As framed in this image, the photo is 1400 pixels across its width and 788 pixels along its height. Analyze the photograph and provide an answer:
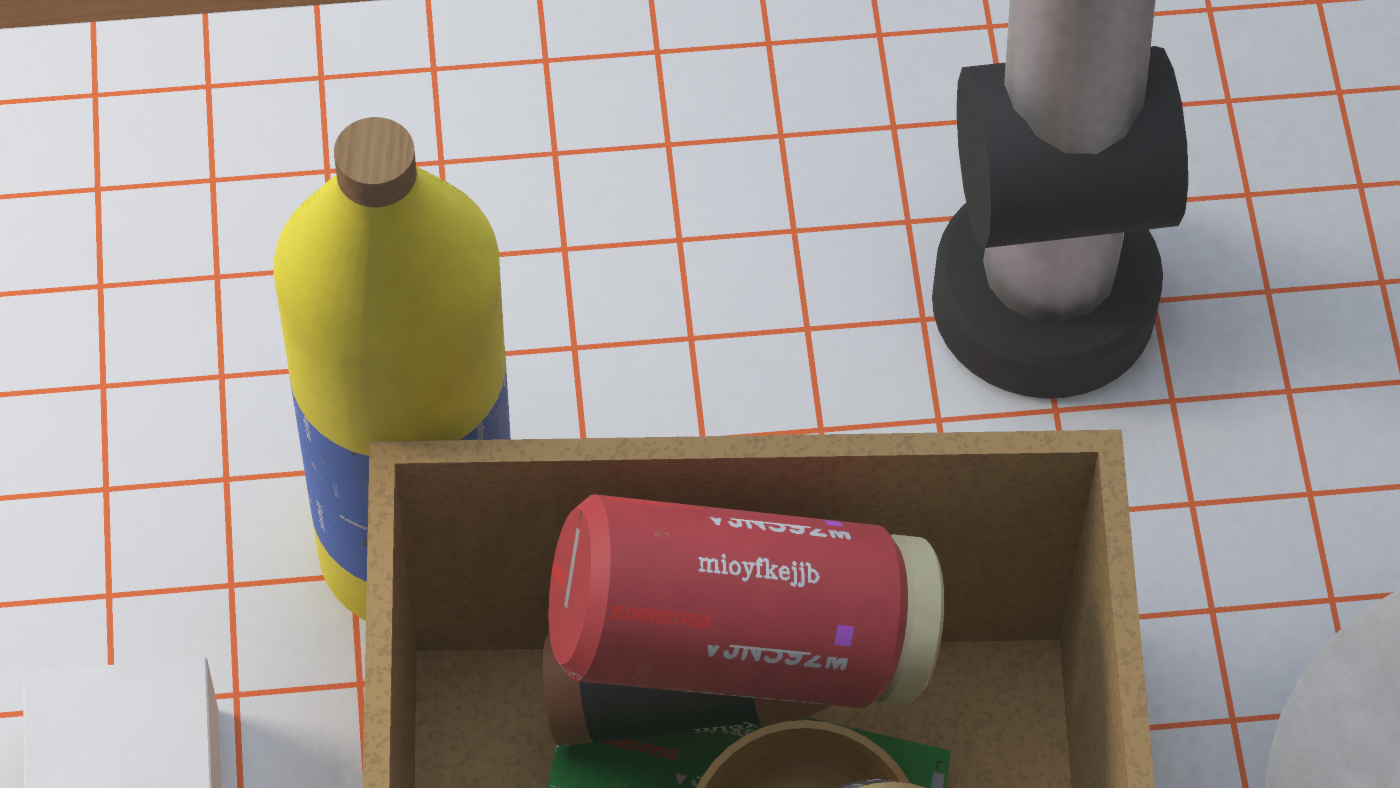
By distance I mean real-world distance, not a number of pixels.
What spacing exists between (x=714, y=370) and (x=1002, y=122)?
8.17 inches

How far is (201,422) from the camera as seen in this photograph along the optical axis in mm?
1726

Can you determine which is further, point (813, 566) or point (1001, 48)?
point (1001, 48)

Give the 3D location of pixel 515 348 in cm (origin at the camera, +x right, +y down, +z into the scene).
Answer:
(-8.4, -2.1, 174.7)

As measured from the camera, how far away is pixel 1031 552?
160.1 centimetres

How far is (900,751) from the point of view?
1.627m

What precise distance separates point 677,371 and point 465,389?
240 mm

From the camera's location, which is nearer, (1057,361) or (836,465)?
(836,465)

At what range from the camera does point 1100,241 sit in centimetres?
166.7

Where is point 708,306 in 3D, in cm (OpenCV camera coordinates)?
(0.4, -4.0, 176.0)

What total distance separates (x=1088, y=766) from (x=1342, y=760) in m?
0.129

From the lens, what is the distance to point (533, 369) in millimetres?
1742

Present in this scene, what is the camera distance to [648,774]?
1595 mm

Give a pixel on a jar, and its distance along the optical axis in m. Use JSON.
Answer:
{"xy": [744, 604], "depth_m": 1.469}

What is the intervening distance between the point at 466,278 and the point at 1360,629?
0.442 metres

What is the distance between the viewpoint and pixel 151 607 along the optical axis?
5.508ft

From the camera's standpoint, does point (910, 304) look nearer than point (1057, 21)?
No

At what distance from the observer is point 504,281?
69.50 inches
